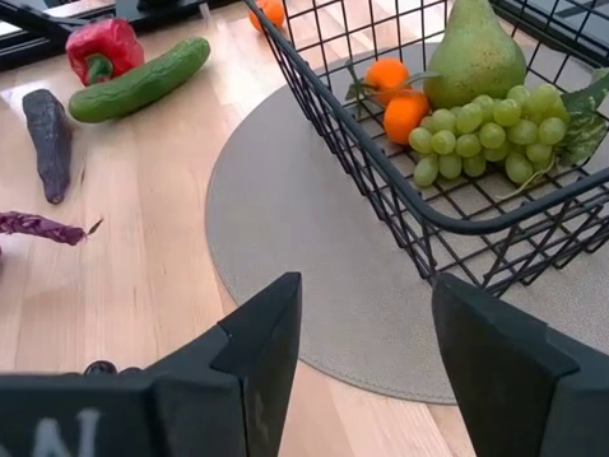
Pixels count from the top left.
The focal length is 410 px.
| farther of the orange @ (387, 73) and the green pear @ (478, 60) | orange |
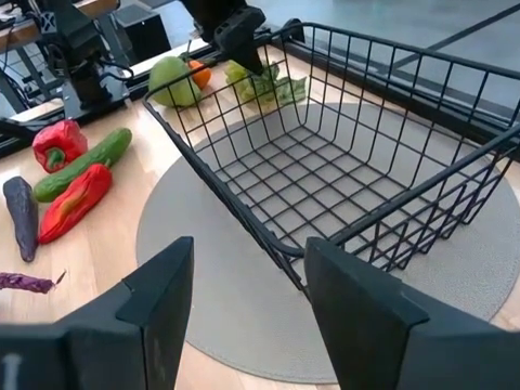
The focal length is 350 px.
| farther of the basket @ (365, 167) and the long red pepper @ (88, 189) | long red pepper |
